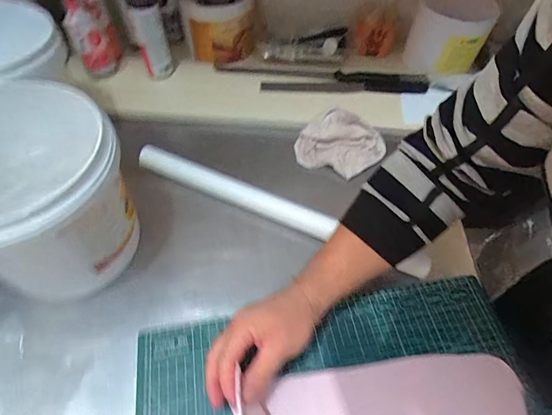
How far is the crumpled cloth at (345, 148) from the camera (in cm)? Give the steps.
Opposite edges: (309, 123), (368, 168)
Real span ≈ 13.0 cm
Span in pixels = √((368 − 309)² + (168 − 123)²) = 74 px
Focal length ≈ 360 px
Distance from the camera = focal length × real span / span in pixels = 360 × 13.0 / 74 = 63.2 cm
